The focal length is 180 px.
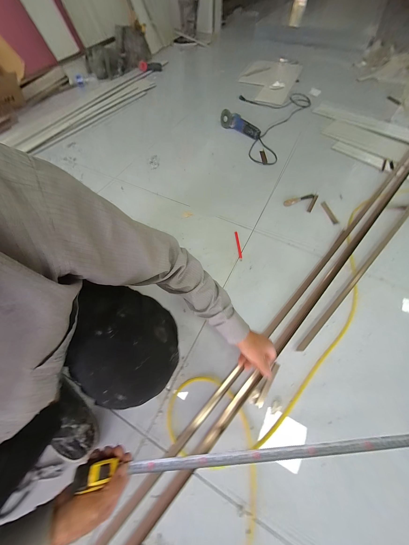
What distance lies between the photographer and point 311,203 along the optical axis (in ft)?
2.81

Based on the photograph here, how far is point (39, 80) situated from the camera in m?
1.39

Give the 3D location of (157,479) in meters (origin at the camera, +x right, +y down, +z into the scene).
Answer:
(-0.118, 0.518, 0.454)

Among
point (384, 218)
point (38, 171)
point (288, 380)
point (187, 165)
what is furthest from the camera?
point (187, 165)

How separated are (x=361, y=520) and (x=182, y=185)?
4.264ft

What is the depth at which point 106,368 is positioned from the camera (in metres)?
0.20

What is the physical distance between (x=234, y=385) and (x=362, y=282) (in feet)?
1.98

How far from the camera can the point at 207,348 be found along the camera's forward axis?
1.951 ft

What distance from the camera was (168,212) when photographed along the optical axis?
85.4 cm

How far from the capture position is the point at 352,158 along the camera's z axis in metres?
1.04

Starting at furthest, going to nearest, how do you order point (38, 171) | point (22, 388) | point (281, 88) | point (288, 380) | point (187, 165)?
point (281, 88)
point (187, 165)
point (288, 380)
point (22, 388)
point (38, 171)

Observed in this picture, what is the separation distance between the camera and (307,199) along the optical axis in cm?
86.5

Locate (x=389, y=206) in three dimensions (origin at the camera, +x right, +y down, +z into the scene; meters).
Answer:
(0.848, -0.302, 0.834)

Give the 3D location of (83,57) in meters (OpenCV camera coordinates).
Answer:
(-0.976, -1.728, 1.463)

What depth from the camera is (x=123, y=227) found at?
23.3 centimetres

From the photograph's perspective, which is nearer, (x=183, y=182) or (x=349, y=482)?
(x=349, y=482)

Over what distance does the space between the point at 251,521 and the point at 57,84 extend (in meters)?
2.63

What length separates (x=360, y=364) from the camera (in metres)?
0.57

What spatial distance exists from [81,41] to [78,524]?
9.419 ft

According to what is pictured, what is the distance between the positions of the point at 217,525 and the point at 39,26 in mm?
2748

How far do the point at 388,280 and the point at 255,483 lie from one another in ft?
2.58

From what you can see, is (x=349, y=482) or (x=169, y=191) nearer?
(x=349, y=482)

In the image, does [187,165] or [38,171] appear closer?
[38,171]
